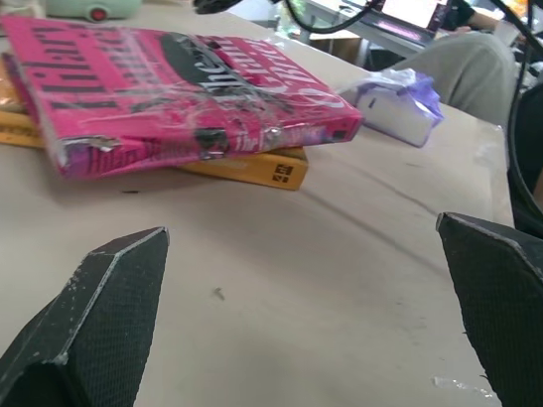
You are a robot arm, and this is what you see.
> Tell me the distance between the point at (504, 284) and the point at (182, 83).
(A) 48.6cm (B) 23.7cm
(B)
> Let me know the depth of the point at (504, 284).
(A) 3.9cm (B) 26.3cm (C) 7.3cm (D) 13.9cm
(C)
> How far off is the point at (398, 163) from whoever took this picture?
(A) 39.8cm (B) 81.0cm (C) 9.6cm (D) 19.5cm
(A)
